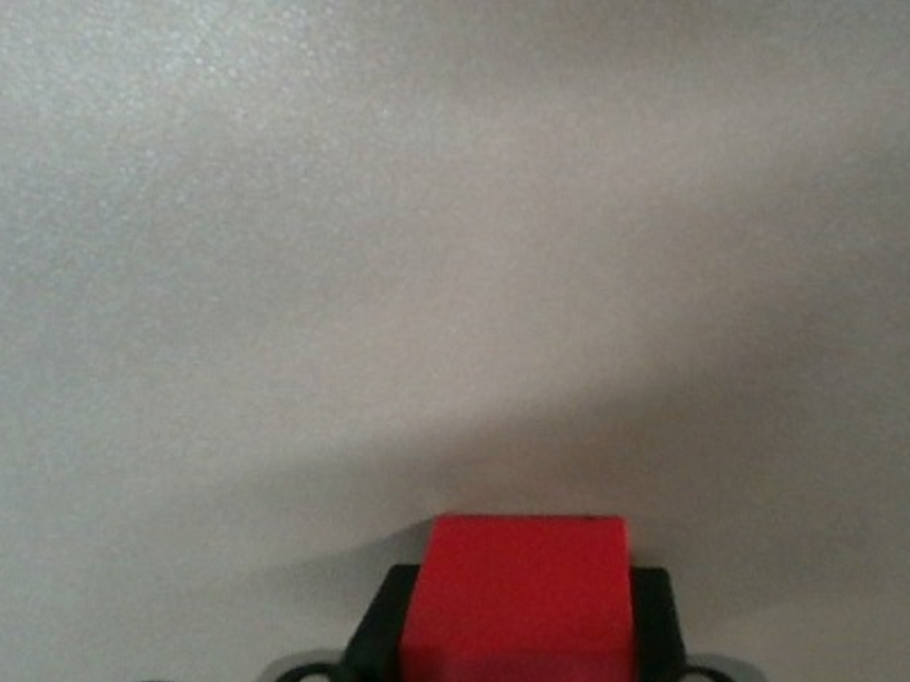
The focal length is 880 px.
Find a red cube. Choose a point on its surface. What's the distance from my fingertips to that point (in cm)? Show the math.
Where the fingertips would meet: pixel (523, 652), depth ≈ 16.4 cm
Red cube: pixel (522, 662), depth ≈ 12.9 cm
Forward = object depth - fingertip depth = 12.9 - 16.4 = -3.5 cm
Right of the fingertips ≈ 0.2 cm
Down from the fingertips ≈ -1.2 cm
Total distance = √(forward² + right² + down²) = √((-3.5)² + 0.2² + (-1.2)²) = 3.7 cm
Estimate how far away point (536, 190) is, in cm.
13.5
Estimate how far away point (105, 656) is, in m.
0.167
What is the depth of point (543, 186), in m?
0.135
